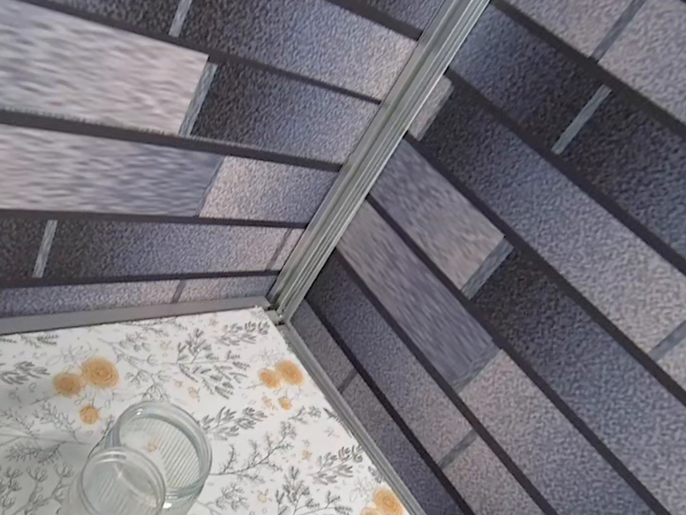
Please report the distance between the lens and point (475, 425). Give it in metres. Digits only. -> 0.754
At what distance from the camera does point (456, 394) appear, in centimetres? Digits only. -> 77.1
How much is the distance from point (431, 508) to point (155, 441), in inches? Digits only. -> 19.3
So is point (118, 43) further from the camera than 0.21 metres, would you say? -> Yes.
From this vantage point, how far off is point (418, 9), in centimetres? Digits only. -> 73.6
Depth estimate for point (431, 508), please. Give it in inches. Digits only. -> 31.2
